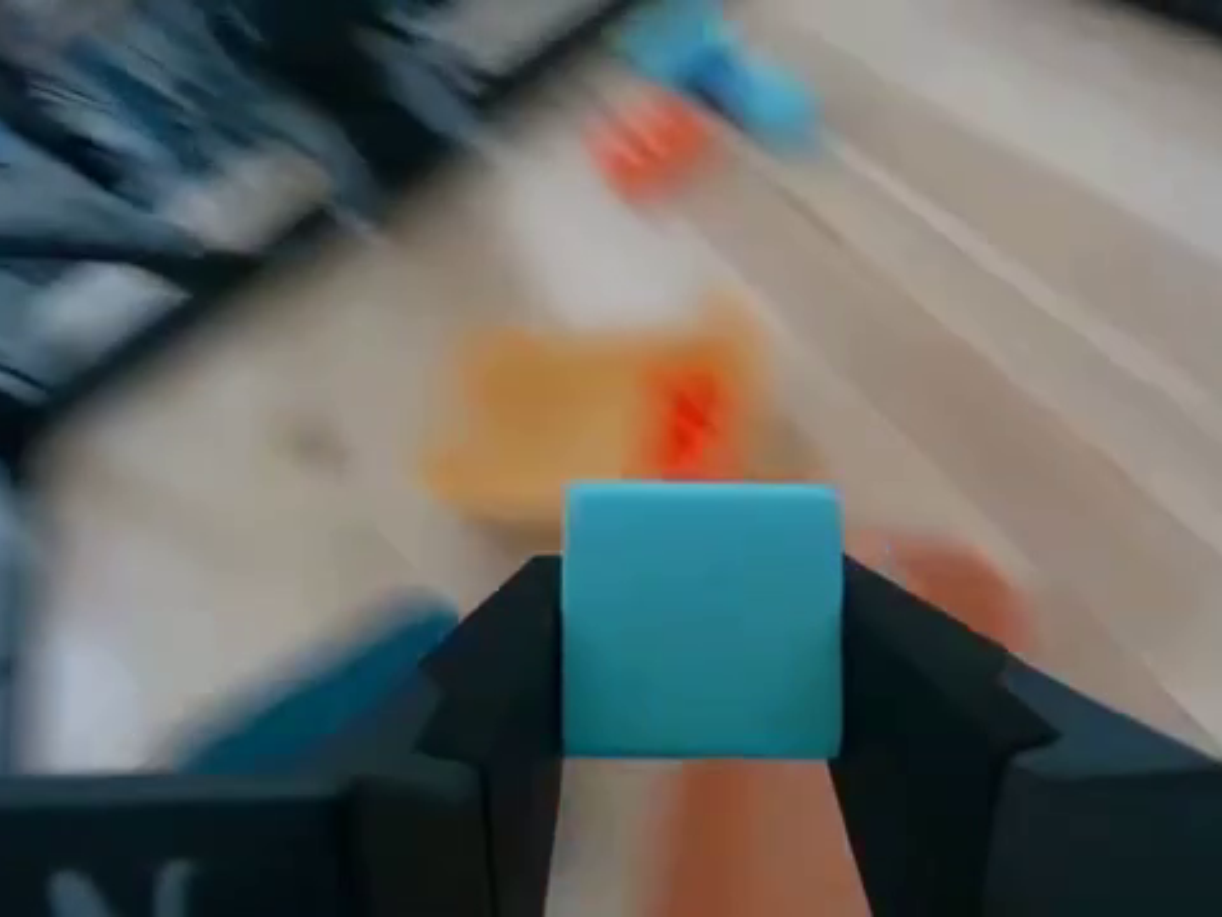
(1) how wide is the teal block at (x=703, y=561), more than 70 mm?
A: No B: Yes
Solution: A
